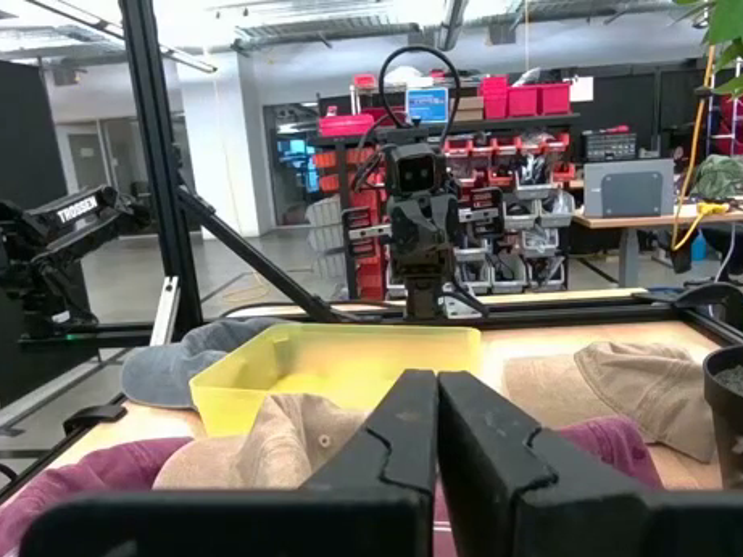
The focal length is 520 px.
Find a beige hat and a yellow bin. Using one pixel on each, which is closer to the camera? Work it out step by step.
Beige hat: pixel (635, 380), depth ~ 47.3 cm
Yellow bin: pixel (336, 361), depth ~ 64.2 cm
Compare the depths: 47.3 < 64.2
Closer to the camera: beige hat
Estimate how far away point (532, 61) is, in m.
4.726
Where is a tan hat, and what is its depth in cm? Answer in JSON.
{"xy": [286, 451], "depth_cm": 30.3}
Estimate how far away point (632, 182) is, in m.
2.208
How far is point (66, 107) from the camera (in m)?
4.647
